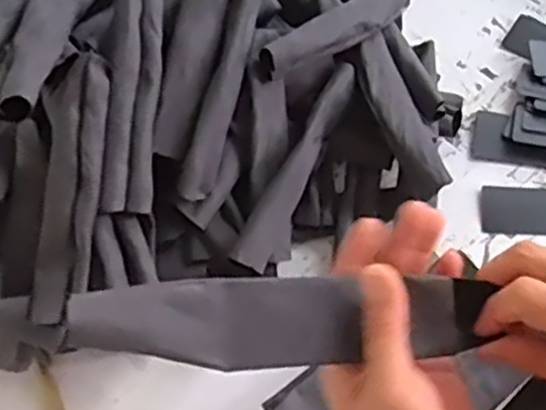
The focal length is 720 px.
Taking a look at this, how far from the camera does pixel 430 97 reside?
590mm

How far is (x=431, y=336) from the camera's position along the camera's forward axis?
0.370 m

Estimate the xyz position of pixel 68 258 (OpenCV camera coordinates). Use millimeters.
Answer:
(-136, 35, 546)

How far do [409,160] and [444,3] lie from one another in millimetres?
259

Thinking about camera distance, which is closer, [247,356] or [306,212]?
[247,356]

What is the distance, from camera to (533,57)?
0.665 m

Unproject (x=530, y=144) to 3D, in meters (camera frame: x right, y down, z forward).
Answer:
(0.235, -0.054, 0.625)

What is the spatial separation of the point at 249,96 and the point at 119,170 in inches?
4.42

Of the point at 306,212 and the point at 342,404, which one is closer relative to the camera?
the point at 342,404

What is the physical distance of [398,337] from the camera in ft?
1.149

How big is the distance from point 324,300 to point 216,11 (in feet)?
0.906

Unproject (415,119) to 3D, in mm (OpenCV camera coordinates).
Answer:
(118, -70, 579)

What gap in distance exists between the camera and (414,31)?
0.732 meters

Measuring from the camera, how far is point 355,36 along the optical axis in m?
0.589

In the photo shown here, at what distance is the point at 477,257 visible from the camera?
59.9cm

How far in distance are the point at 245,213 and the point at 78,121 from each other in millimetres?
144

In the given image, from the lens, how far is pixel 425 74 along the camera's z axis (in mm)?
594

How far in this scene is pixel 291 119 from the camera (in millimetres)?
622

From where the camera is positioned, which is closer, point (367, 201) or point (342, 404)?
point (342, 404)

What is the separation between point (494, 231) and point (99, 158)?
0.321 m

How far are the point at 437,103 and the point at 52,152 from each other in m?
0.293
